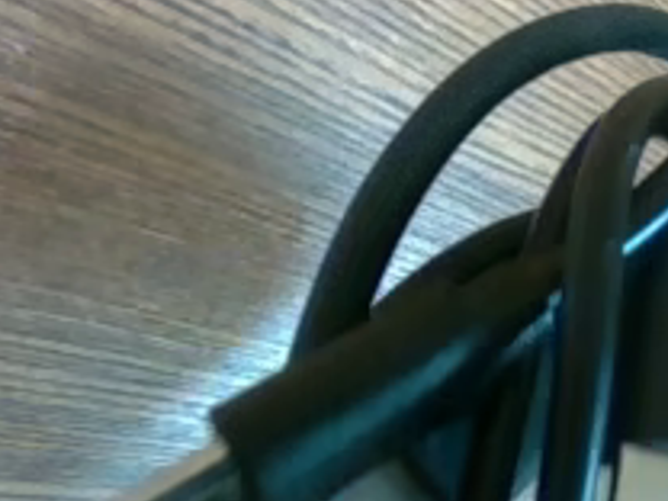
[request] Give the depth of the surface at <496, 435> relative to the camera.
A) 3.8 inches
B) 7.6 inches
[reply] A)
[request] Which of the two, the surface at <473, 43> or the surface at <666, 354>, is further from the camera?
A) the surface at <666, 354>
B) the surface at <473, 43>
[reply] B)
[request] How far off is the surface at <306, 52> from whoever took this picture?
A) 8.2 inches
B) 4.3 inches
[reply] A)
[request] I want to know how far the surface at <512, 165> is from the camera.
A) 6.3 inches
B) 15.1 inches
C) 9.8 inches
[reply] C)
